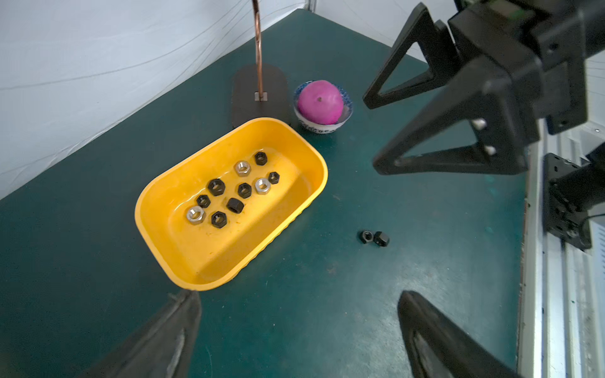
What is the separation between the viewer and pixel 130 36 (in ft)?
1.181

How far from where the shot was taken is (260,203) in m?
0.346

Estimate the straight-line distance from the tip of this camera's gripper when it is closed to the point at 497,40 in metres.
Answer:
0.168

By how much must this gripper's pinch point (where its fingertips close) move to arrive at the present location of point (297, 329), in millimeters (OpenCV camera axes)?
(-2, 125, 176)

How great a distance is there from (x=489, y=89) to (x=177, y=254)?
35.3 cm

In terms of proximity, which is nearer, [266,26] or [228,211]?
[228,211]

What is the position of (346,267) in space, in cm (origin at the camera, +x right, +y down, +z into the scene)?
(7.0, 11.6, 31.3)

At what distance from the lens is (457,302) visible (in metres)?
0.305

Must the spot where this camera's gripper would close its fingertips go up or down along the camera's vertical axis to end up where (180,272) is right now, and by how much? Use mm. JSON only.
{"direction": "down", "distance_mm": 51}

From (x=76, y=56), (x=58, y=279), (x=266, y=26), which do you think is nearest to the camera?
(x=58, y=279)

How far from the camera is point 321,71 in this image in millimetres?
532

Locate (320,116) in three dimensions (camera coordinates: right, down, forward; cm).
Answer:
(3.7, -10.8, 36.6)

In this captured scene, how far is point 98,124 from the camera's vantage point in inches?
14.88

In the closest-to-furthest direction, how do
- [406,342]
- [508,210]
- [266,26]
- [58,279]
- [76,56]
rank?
[406,342], [58,279], [76,56], [508,210], [266,26]

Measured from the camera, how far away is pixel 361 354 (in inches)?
10.42

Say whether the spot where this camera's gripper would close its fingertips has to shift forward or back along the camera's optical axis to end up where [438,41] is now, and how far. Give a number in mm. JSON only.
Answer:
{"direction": "forward", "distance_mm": 64}

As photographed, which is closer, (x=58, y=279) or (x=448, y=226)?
(x=58, y=279)

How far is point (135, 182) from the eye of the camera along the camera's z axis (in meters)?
0.345

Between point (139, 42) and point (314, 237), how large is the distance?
442 millimetres

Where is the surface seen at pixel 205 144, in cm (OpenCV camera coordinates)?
(-17.3, -6.8, 39.4)

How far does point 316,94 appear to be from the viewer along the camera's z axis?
1.195 ft

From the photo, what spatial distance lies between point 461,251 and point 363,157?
0.216m

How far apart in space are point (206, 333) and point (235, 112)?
0.339m

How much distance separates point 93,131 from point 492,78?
53.8cm

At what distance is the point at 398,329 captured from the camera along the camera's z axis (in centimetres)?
28.2

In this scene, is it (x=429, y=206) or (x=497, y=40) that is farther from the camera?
(x=429, y=206)

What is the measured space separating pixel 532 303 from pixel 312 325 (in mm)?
332
